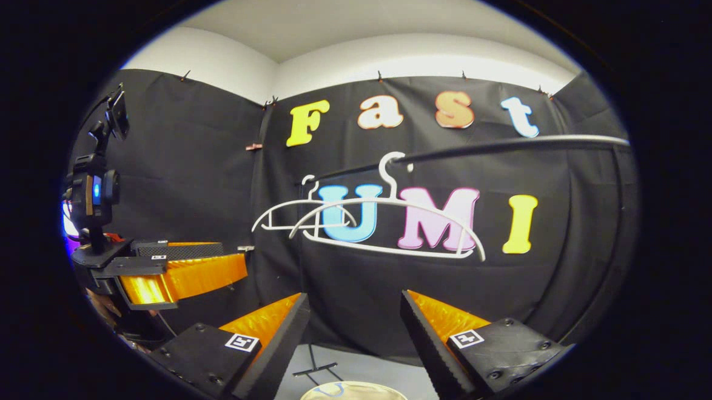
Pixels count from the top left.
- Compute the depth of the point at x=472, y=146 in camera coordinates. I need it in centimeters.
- Looks like 20.3 centimeters.
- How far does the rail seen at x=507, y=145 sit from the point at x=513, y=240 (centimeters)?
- I get 72.9 centimeters.
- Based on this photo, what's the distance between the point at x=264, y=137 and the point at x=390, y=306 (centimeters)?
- About 131.2 centimeters.
